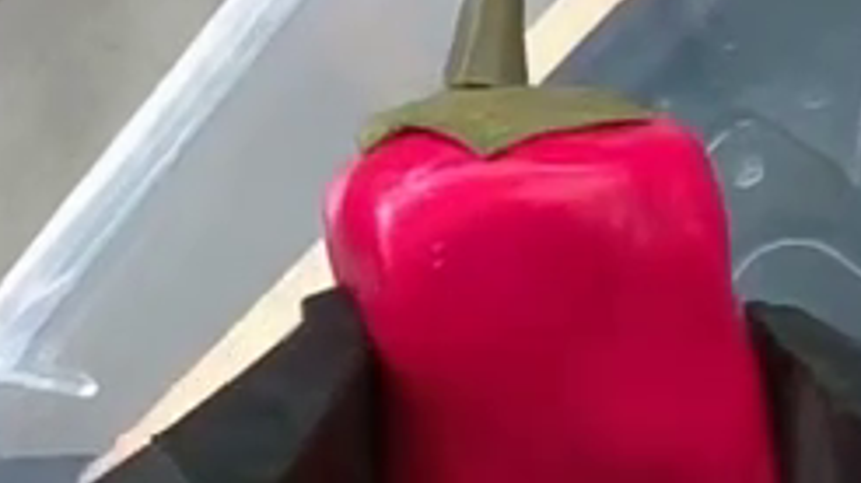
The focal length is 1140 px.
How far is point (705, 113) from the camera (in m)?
0.28
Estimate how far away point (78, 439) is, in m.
0.17
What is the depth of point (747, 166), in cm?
27.8
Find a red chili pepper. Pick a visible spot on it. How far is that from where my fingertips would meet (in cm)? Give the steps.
Where the fingertips would meet: pixel (566, 348), depth: about 11.0 cm
Red chili pepper: pixel (537, 383), depth: about 9.0 cm
Ahead = object depth - fingertip depth = 9.0 - 11.0 = -2.0 cm
Right of the fingertips: about -0.4 cm
Down from the fingertips: about -0.1 cm
Total distance = sqrt(ahead^2 + right^2 + down^2) = sqrt((-2.0)^2 + (-0.4)^2 + (-0.1)^2) = 2.0 cm
